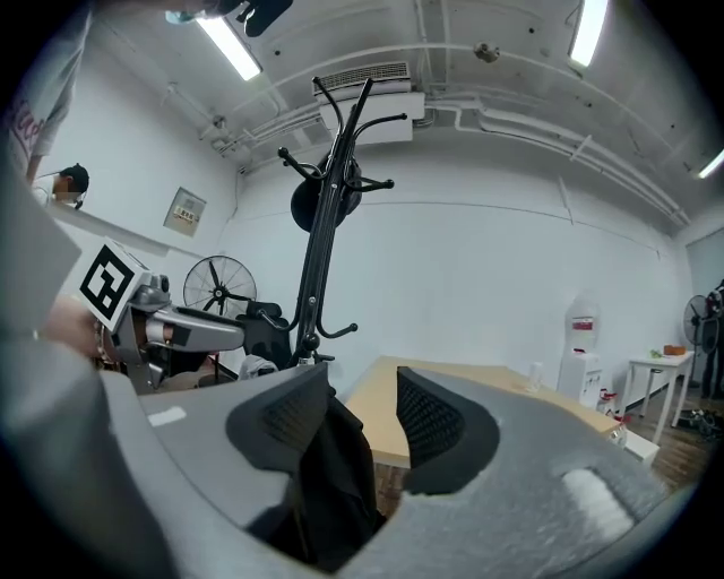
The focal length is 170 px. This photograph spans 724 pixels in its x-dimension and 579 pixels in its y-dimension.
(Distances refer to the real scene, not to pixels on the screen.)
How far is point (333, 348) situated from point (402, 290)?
75.2 centimetres

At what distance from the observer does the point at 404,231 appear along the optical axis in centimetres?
139.7

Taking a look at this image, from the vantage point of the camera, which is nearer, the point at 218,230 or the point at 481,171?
the point at 481,171

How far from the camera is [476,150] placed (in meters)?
1.317

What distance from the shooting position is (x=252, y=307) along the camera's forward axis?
1.303m

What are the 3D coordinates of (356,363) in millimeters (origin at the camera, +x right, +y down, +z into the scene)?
(-54, 630, 1317)

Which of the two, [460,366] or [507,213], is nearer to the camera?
[460,366]

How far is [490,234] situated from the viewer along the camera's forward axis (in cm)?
119.9

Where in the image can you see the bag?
(334, 475)

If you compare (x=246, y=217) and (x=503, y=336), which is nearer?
(x=503, y=336)

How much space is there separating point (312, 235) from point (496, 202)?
168.3cm

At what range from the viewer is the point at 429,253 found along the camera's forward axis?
1313mm

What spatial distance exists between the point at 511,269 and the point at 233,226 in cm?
324.7

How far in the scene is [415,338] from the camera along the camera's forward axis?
48.82 inches

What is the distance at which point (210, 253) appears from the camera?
74.02 inches

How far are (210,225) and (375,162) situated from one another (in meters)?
2.277

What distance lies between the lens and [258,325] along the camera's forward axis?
1.284 metres

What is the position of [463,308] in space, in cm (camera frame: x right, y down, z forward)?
(75.0, 16.8, 118.1)
